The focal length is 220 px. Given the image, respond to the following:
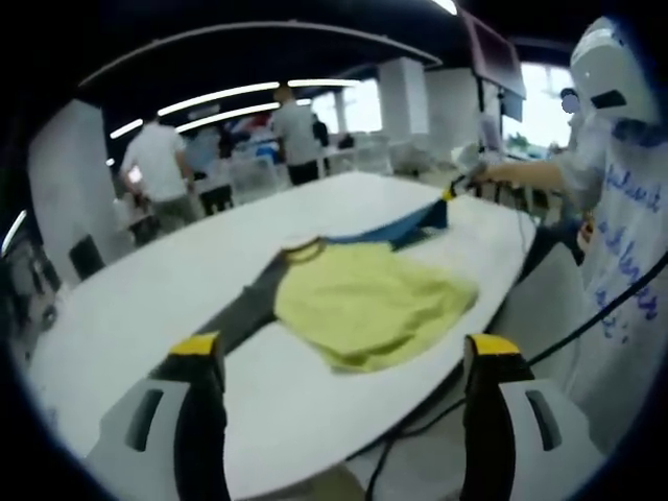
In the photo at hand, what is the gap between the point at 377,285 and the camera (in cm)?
44.0

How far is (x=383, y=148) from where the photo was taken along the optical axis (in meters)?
2.75

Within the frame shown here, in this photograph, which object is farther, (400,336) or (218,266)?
(218,266)

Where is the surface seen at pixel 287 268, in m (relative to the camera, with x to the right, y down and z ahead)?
(-0.135, 0.057, 0.535)

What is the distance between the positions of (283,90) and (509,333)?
242.8 cm

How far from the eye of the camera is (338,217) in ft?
2.60

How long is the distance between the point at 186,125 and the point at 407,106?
541.6cm

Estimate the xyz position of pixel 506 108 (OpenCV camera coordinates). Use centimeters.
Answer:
(129.0, -107.9, 112.6)

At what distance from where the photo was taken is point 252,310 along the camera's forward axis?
1.346 ft

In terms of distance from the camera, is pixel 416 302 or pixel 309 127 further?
pixel 309 127

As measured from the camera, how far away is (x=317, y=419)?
22.6 cm

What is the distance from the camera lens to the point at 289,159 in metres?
2.07

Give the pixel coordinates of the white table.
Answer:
(136, 303)

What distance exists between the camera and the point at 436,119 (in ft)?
13.68

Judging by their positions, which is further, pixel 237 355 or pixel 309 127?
pixel 309 127

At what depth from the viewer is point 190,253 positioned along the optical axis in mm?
685

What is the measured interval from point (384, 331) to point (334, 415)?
0.15 metres

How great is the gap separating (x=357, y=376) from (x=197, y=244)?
76.6 centimetres
